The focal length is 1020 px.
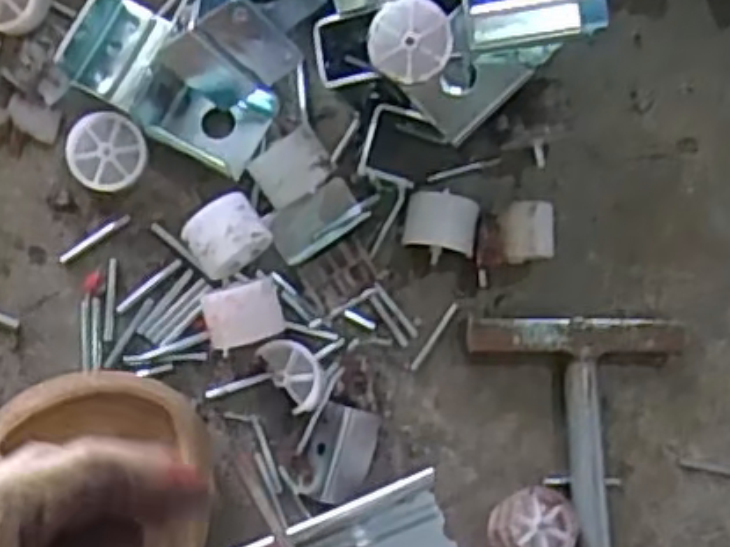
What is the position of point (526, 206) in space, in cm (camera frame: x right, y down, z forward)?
(7.3, -3.0, 46.6)

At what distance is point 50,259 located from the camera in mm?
467

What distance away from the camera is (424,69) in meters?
0.421

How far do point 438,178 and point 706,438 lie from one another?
18.2 cm

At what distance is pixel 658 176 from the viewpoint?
0.510 metres

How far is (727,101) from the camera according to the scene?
51.7 cm

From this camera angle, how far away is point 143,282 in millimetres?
471

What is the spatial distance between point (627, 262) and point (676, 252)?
2.5 cm

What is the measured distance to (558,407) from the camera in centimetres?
49.1

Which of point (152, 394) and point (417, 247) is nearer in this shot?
point (152, 394)

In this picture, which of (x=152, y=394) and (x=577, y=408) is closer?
(x=152, y=394)

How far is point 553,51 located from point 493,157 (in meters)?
0.056

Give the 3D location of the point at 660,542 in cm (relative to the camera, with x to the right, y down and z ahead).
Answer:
(14.2, 12.9, 49.8)

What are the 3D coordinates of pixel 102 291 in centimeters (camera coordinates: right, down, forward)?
(-12.2, 0.8, 46.8)

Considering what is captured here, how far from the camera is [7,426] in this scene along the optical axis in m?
0.422

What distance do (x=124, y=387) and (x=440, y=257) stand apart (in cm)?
16.2

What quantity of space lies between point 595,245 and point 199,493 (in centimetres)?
23.9

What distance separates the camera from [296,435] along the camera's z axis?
47.5 centimetres

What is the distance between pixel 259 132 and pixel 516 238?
128 millimetres

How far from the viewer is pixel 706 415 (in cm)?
50.6
